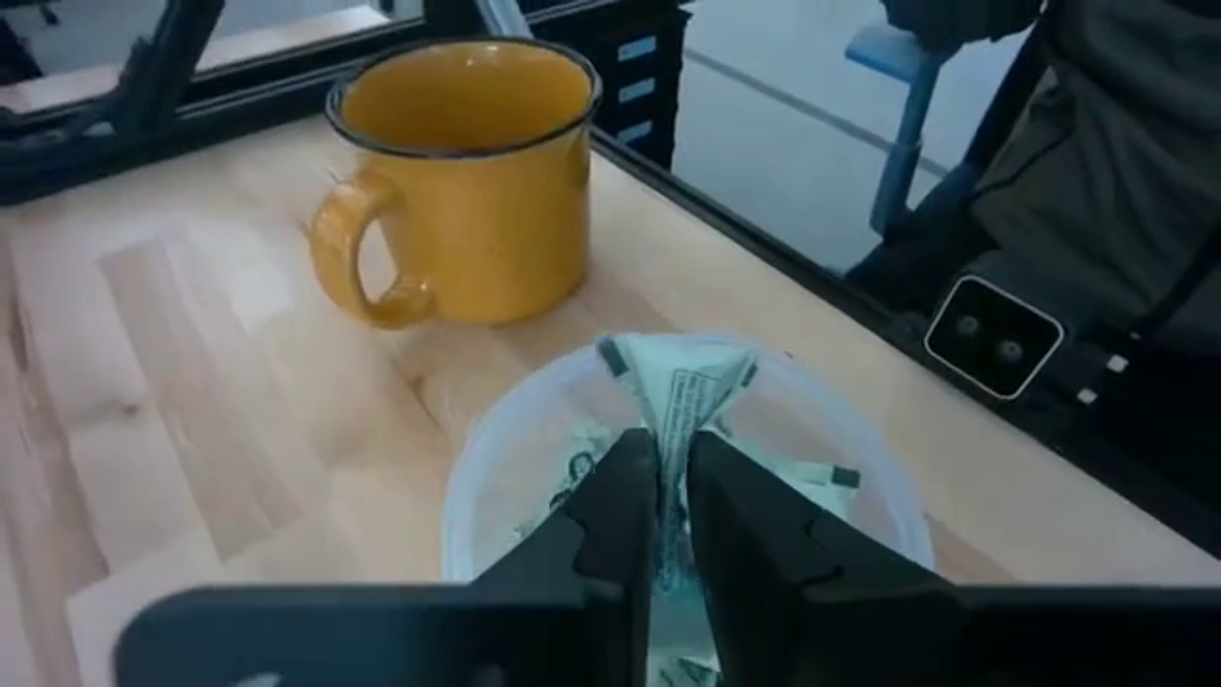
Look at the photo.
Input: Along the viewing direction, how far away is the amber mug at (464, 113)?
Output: 29.5 centimetres.
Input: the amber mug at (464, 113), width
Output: 9.7 centimetres.
